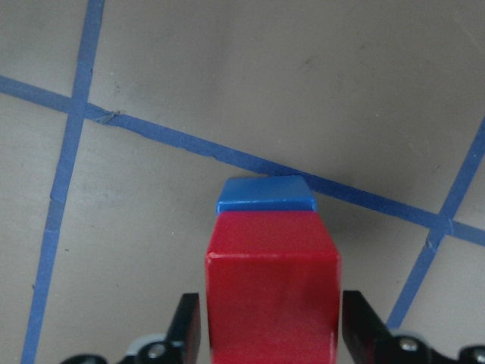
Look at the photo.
Say the move that gets the fingers lined up with the blue block @ (286,192). A rough figure will do. Say it as you would aloud. Right by ten millimetres / up by forty-nine millimetres.
What is the remaining forward travel for the fingers to reach the blue block @ (286,192)? A rough figure will do. Say it as you would aloud. Twenty-seven millimetres.
Wrist camera view: which way, up or down, to aim the gripper at the red block @ (273,261)? Up.
